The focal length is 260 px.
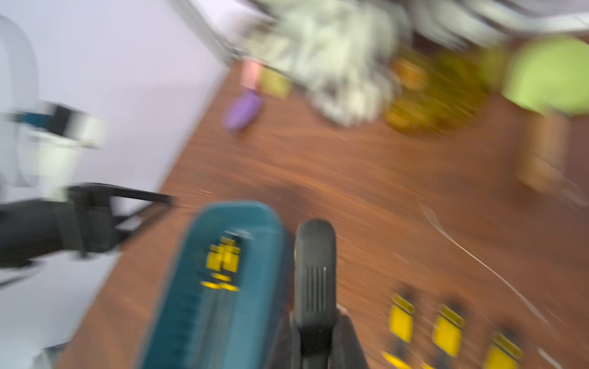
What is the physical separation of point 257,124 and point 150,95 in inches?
11.79

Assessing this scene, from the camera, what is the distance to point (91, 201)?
10.81 inches

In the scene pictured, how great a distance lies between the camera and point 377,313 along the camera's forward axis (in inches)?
10.44

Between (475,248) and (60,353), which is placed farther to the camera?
(60,353)

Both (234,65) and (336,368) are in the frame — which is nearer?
(336,368)

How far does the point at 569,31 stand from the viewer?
0.291 m

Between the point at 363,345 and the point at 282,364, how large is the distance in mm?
234

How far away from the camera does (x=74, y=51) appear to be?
1.647ft

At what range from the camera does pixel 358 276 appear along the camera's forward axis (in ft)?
0.952

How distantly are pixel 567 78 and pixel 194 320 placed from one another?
529 millimetres

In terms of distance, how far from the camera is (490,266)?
0.236m

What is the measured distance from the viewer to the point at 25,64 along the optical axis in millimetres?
460

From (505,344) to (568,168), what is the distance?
0.538 ft

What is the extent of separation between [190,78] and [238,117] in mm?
247

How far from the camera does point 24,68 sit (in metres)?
0.460

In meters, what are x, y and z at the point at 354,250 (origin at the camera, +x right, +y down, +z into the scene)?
(0.073, 0.074, 0.306)

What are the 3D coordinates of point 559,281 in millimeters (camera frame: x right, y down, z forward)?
(222, 76, 209)

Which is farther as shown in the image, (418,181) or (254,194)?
(254,194)

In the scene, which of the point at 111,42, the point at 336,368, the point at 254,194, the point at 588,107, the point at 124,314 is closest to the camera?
the point at 336,368

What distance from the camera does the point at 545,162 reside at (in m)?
0.248

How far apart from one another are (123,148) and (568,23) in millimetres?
777

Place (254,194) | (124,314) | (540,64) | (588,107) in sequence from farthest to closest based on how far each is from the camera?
(124,314) → (254,194) → (540,64) → (588,107)

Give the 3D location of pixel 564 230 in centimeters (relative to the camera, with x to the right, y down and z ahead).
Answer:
(23.8, 3.7, 22.1)
